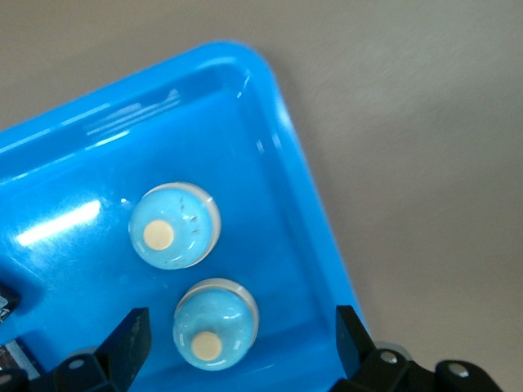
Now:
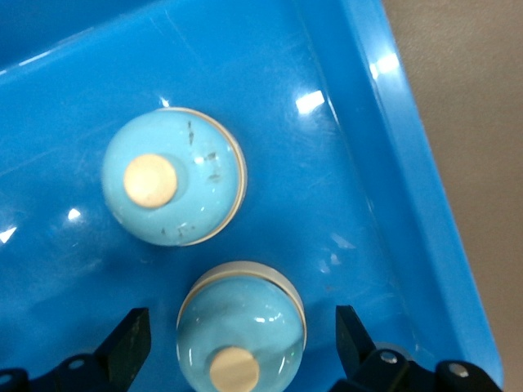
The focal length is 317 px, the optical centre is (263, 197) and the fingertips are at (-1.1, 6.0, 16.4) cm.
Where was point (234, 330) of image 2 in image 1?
[207, 322]
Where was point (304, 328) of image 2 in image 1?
[257, 322]
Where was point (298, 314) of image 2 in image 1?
[251, 312]
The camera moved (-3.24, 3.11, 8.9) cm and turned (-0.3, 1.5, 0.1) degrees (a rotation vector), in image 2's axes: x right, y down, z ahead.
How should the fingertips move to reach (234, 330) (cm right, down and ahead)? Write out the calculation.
Match in image 1: (207, 322)
Lens distortion: small
Without the rotation = (207, 322) rotated by (0.3, -1.5, -0.1) degrees = (199, 321)
Parallax in x = 199 - 234 = -35 px
Pixels from centre = 199 - 263 = -64 px
Depth = (focal length × move right - pixels from centre × move ahead) / parallax = (317 × (-3.24) - (-64) × 8.9) / (-35) = (-1027.08 - (-569.6)) / (-35) = -457.48 / (-35) = 13.1 cm
Right of the camera = (x - centre x) × depth / focal length = (234 - 263) × 13.1 / 317 = -1.2 cm
Down from the camera = (y - centre y) × depth / focal length = (330 - 197) × 13.1 / 317 = 5.5 cm
Offset = (right, down, depth) - fingertips = (-1.2, 5.5, 13.1) - (-1.1, 6.0, 16.4) = (-0.1, -0.5, -3.3) cm
Between the fingers? maybe
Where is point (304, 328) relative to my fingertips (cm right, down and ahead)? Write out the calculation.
Match in image 1: (257, 322)
Lens distortion: small
Without the rotation = (257, 322) rotated by (0.3, -1.5, -0.1) degrees = (249, 320)
Parallax in x = 249 - 304 = -55 px
Pixels from centre = 249 - 263 = -14 px
Depth = (focal length × move right - pixels from centre × move ahead) / parallax = (317 × (-3.24) - (-14) × 8.9) / (-55) = (-1027.08 - (-124.6)) / (-55) = -902.48 / (-55) = 16.4 cm
Right of the camera = (x - centre x) × depth / focal length = (304 - 263) × 16.4 / 317 = 2.1 cm
Down from the camera = (y - centre y) × depth / focal length = (328 - 197) × 16.4 / 317 = 6.8 cm
Offset = (right, down, depth) - fingertips = (2.1, 6.8, 16.4) - (-1.1, 6.0, 16.4) = (3.2, 0.8, 0.0) cm
Between the fingers? maybe
